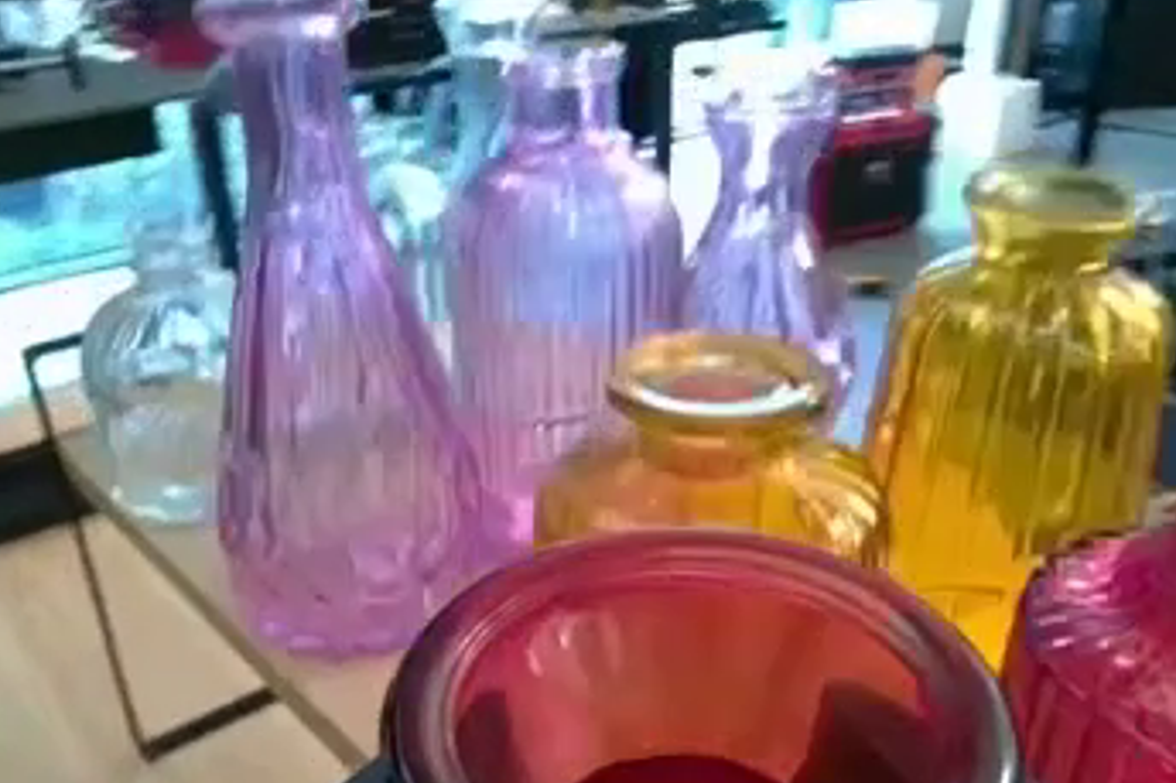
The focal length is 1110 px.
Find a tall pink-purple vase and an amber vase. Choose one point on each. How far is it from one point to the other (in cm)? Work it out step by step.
Tall pink-purple vase: at (558, 230), depth ~ 27.0 cm
Amber vase: at (1030, 347), depth ~ 21.0 cm
Offset across the image ~ 9.8 cm
Depth offset = 27.0 - 21.0 = 6.0 cm
Total distance = sqrt(offset across the image**2 + depth offset**2) = sqrt(9.8**2 + 6.0**2) = 11.5 cm
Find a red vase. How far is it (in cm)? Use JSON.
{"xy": [695, 730], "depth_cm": 9.6}
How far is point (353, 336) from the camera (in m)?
0.25
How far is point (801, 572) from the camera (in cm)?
8.9
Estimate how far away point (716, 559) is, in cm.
9.1
